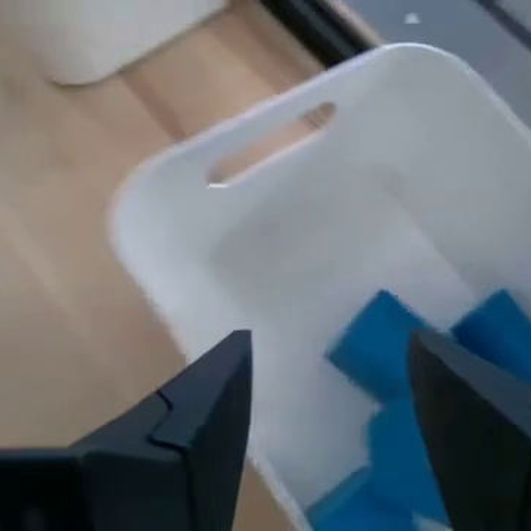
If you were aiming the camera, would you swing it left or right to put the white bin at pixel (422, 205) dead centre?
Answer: right
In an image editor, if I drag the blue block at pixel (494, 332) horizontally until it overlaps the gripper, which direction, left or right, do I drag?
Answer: left
